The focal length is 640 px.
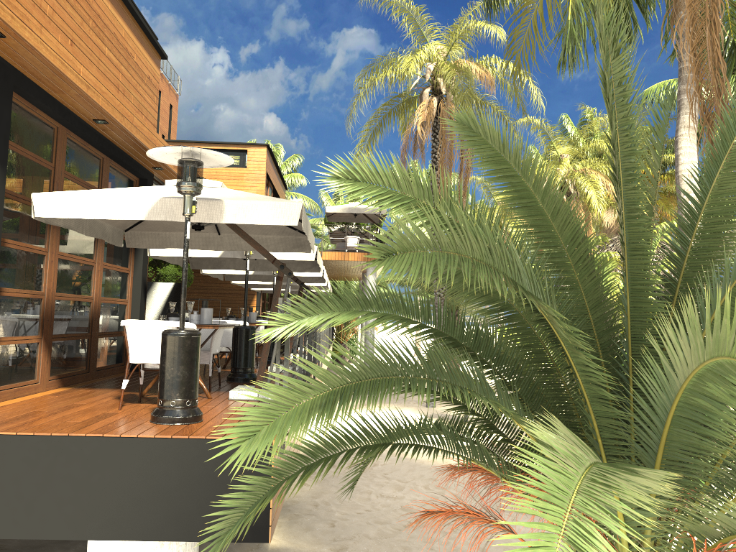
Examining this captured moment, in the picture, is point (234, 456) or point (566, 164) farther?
point (566, 164)

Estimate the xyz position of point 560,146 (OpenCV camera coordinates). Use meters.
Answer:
(6.48, -3.94, 21.38)

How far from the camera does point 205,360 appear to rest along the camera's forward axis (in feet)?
23.4

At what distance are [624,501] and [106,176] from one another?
7116 mm

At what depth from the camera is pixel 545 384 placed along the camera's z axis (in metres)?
4.56

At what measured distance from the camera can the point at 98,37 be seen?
7.43 meters

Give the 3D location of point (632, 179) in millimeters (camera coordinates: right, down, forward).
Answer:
(1409, -451, 3399)

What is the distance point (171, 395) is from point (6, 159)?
2587 mm

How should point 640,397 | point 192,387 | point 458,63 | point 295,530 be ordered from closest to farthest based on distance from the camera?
point 640,397
point 192,387
point 295,530
point 458,63

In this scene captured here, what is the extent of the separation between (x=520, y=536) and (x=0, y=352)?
5.34 meters

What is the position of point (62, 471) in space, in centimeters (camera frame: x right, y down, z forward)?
(-210, 143, 438)

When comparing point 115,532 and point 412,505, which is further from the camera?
point 412,505

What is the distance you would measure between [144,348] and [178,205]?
4.26 ft

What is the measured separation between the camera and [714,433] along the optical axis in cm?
312

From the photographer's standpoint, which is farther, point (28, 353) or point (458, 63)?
point (458, 63)

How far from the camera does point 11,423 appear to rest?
473cm

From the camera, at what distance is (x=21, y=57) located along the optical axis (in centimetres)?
540

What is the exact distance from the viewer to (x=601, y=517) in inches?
90.1

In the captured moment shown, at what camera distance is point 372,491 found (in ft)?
33.0

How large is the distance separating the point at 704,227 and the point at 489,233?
5.19ft

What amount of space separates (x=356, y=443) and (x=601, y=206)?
16965 mm

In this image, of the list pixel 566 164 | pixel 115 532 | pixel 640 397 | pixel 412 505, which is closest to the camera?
pixel 640 397

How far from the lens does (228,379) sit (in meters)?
8.23
